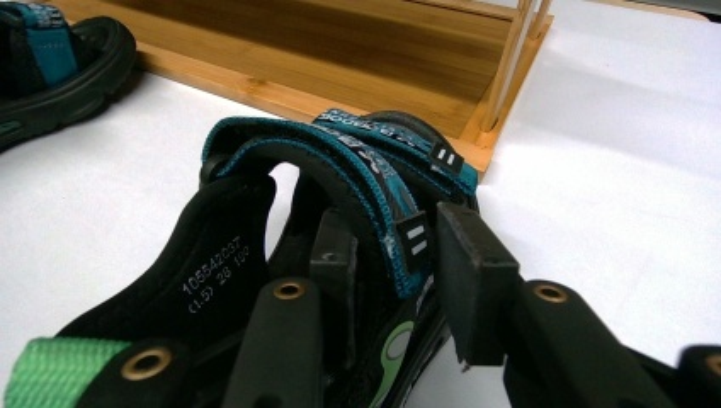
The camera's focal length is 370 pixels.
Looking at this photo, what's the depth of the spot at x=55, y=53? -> 22.3 centimetres
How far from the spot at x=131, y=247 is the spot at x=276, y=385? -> 16.5 centimetres
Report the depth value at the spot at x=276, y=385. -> 4.7 centimetres
